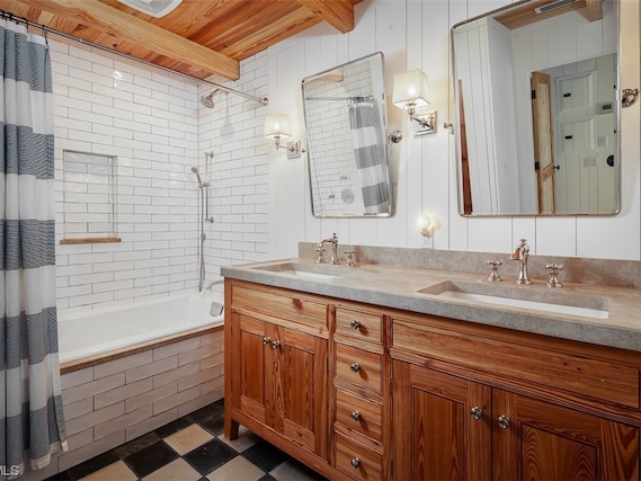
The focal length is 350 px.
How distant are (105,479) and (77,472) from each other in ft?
0.57

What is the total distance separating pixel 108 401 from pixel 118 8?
2.32 meters

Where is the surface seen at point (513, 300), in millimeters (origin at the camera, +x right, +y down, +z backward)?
(751, 233, -1408)

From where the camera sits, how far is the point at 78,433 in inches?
67.9

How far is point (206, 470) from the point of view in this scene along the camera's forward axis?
170cm

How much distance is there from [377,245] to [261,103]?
1429mm

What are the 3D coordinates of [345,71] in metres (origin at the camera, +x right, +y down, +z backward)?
(0.15, -1.03, -2.15)

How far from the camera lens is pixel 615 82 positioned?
4.51 ft

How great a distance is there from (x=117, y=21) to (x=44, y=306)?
1729 mm

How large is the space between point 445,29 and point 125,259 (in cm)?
274

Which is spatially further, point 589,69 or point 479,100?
point 479,100

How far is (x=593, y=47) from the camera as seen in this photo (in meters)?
1.41

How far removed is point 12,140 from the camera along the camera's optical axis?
153 centimetres

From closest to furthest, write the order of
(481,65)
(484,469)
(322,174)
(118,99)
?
1. (484,469)
2. (481,65)
3. (322,174)
4. (118,99)

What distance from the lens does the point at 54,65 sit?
2399 mm

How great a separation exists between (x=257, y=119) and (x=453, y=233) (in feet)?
5.64

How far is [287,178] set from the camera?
2484 millimetres

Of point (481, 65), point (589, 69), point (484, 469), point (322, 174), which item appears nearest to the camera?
point (484, 469)

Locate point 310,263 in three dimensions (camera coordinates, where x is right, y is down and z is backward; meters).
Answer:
(-0.06, 0.14, -2.13)

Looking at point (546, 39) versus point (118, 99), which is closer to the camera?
point (546, 39)

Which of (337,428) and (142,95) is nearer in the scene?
(337,428)

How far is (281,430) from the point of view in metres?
1.68

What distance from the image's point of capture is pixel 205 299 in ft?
10.3
